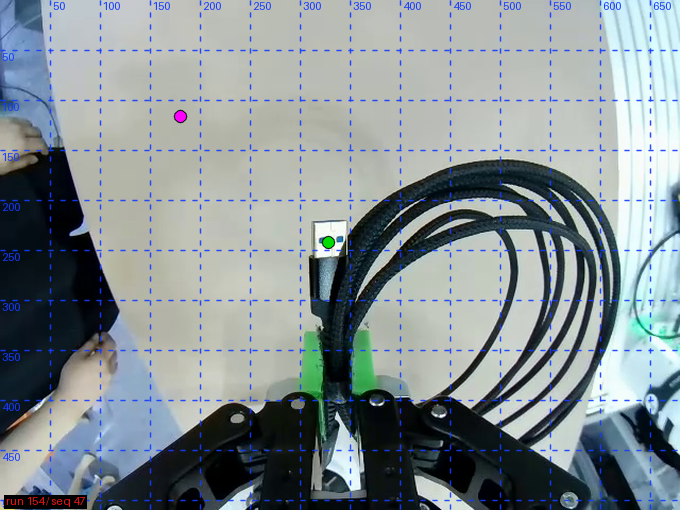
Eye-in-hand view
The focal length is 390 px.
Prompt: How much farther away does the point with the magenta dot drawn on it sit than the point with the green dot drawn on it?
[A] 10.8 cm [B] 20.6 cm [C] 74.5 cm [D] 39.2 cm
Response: B

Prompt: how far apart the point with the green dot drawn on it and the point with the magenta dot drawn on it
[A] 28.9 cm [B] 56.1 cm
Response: A

